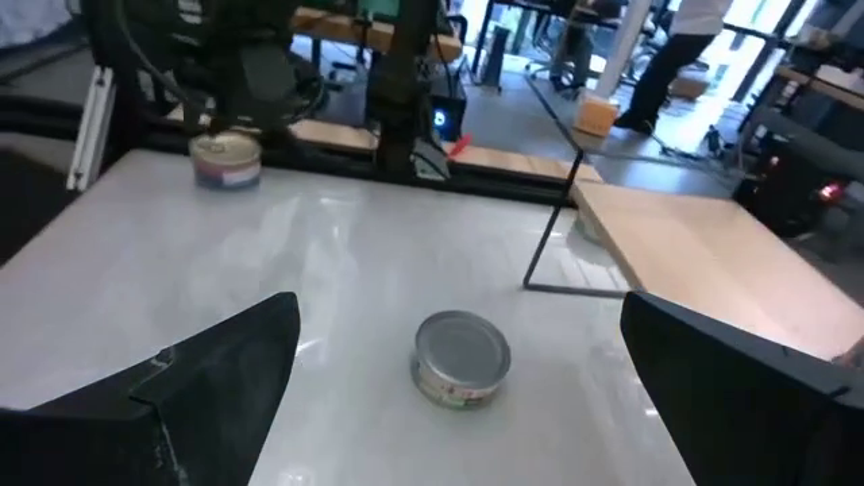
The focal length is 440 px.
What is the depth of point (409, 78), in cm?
56.4
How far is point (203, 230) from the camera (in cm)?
49.4
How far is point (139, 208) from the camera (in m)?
0.502
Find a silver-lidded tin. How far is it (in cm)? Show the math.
Location: (461, 363)
Opposite edges: (414, 353), (508, 367)
Span in the image = √((508 − 414)² + (367 − 353)²) = 95 px
Physical span ≈ 8.2 cm
Depth = focal length × physical span / span in the image = 440 × 8.2 / 95 = 38.0 cm
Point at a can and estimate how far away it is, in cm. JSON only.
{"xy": [226, 154], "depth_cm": 55.4}
